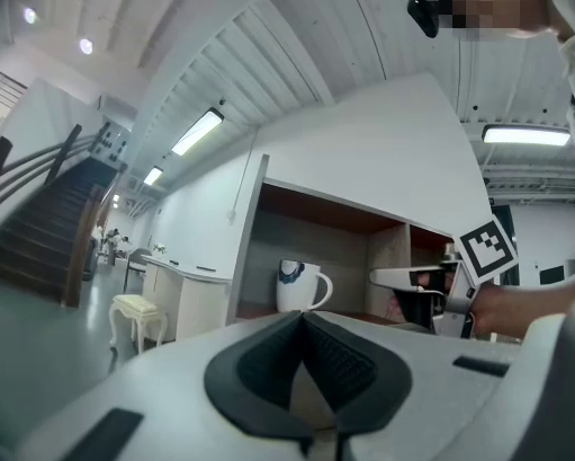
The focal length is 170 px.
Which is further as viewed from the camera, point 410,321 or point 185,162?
point 185,162

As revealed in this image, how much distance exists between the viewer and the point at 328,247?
0.410 metres

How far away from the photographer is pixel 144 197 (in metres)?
4.100

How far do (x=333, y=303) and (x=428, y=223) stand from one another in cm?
71.0

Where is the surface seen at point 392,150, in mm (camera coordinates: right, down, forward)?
(677, -529, 930)

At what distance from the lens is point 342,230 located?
0.427 metres

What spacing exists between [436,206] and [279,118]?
194.9cm

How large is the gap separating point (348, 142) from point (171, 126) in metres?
2.691

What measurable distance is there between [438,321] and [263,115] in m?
2.420

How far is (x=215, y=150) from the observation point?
270.8 cm

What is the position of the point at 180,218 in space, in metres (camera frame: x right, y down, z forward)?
(-1.856, -0.212, 2.715)

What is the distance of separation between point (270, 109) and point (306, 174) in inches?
47.51

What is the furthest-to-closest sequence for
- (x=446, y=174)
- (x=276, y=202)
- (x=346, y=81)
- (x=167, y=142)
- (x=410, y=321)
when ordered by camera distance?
1. (x=167, y=142)
2. (x=346, y=81)
3. (x=446, y=174)
4. (x=276, y=202)
5. (x=410, y=321)

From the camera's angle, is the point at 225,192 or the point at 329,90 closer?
the point at 329,90

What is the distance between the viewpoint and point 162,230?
3.262m

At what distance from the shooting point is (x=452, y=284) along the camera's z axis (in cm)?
13.3

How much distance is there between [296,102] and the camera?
5.378 feet

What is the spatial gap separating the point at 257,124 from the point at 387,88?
64.45 inches

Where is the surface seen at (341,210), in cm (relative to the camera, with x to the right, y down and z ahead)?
(10.6, -4.0, 32.1)

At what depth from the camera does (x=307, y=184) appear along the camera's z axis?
126.3cm

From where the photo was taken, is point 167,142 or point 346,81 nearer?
point 346,81

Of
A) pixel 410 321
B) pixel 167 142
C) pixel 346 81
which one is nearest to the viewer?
pixel 410 321

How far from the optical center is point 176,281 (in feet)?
4.351
